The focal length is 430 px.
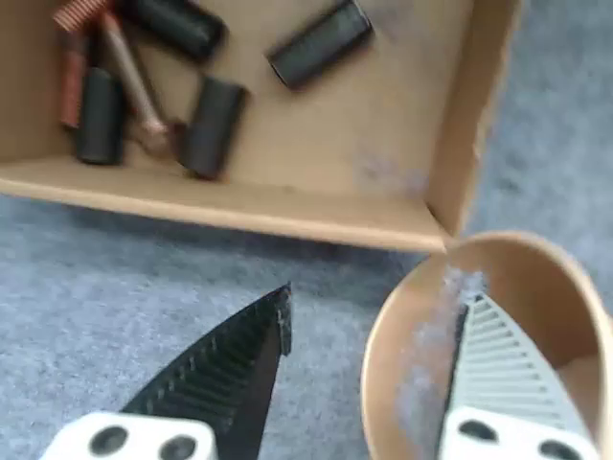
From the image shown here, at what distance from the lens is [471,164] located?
0.381 ft

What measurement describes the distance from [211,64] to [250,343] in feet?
0.36

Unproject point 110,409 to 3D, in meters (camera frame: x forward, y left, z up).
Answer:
(0.209, 0.094, -0.086)

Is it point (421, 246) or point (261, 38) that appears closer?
point (421, 246)

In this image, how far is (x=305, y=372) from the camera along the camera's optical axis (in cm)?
19.1

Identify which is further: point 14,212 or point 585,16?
point 14,212

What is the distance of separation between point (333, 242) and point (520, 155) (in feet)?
0.25

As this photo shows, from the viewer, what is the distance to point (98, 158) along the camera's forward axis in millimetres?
165

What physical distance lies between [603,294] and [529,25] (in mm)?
104

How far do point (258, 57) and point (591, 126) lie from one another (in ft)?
0.41

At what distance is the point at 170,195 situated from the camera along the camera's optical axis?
0.452ft

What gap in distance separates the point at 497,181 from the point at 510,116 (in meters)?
0.02

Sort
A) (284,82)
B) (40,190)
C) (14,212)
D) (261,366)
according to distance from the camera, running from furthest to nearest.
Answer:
(14,212), (284,82), (40,190), (261,366)

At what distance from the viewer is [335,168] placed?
168mm

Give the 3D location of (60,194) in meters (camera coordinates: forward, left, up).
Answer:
(0.131, 0.074, 0.011)

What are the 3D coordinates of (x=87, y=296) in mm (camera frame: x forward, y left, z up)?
(196, 99, -30)

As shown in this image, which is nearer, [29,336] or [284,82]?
[284,82]

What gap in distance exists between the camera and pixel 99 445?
7.4 cm

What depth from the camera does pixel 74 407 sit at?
211 millimetres

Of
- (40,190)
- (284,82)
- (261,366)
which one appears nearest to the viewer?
(261,366)

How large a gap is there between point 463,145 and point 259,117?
3.09 inches

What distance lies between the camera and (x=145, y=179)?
0.515 feet

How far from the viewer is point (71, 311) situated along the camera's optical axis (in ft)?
0.65
